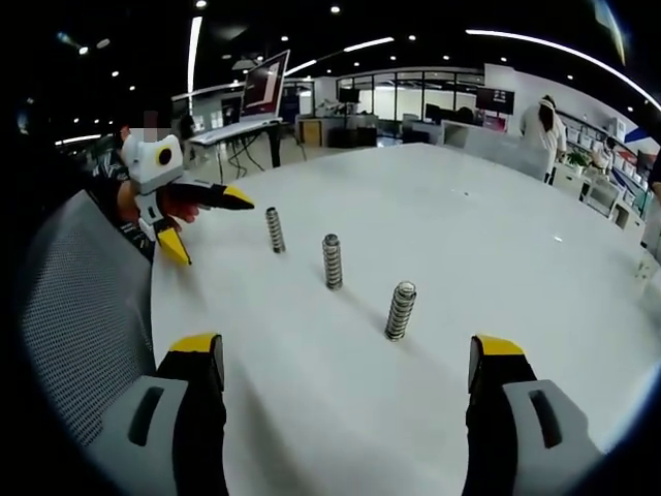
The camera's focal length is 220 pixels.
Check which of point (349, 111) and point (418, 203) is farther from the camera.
Point (349, 111).
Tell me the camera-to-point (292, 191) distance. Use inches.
~18.1 inches.
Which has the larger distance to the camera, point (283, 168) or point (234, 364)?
Point (283, 168).
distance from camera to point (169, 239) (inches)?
~7.4 inches.
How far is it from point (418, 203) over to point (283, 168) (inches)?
~17.3 inches.
